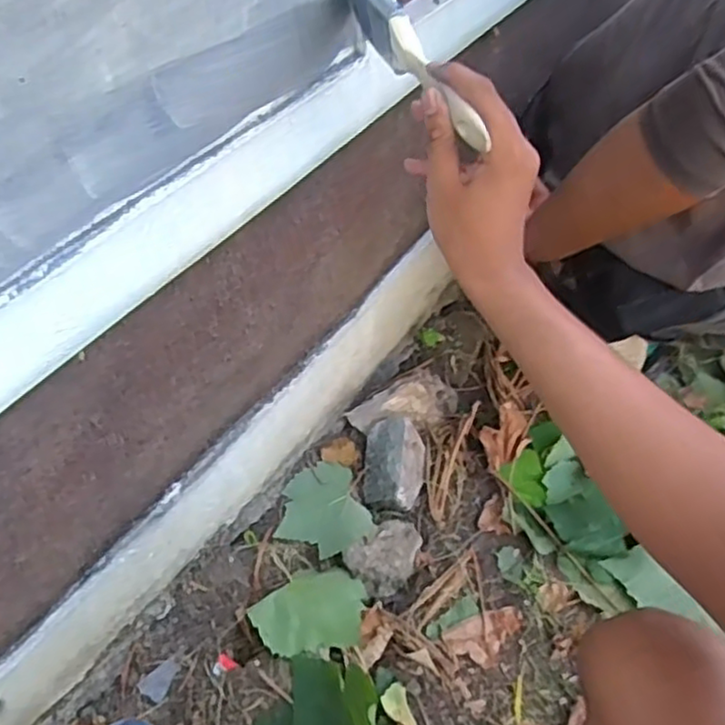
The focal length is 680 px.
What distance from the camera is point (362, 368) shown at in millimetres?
1026

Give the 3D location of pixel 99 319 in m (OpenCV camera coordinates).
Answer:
(-0.194, -0.032, 0.499)

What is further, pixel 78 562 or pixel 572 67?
pixel 572 67

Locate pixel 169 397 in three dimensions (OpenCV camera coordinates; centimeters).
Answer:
(-18.6, 3.4, 65.3)

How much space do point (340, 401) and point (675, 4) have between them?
64.6 cm

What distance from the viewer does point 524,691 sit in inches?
34.47

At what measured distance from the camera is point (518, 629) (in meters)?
0.92

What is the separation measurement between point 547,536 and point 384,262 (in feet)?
1.50

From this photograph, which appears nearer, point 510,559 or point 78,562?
point 78,562

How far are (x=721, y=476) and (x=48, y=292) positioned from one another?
0.44 m

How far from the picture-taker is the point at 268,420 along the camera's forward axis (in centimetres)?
83.5

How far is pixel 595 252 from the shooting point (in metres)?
0.83

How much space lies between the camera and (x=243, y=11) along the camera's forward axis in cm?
48.0

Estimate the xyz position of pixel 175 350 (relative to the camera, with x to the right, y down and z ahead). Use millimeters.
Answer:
(-172, -11, 623)

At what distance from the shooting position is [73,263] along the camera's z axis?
17.75 inches

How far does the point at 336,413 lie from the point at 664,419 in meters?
0.63

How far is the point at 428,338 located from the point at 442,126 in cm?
69.8

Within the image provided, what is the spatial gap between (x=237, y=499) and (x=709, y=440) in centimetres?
59.1

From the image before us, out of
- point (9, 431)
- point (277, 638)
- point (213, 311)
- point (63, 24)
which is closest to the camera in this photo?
point (63, 24)

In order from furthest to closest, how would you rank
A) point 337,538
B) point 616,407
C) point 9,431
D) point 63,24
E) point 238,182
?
1. point 337,538
2. point 238,182
3. point 9,431
4. point 616,407
5. point 63,24

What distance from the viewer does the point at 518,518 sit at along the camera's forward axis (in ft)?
3.27

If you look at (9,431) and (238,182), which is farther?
(238,182)

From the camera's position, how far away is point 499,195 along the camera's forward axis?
0.44 meters
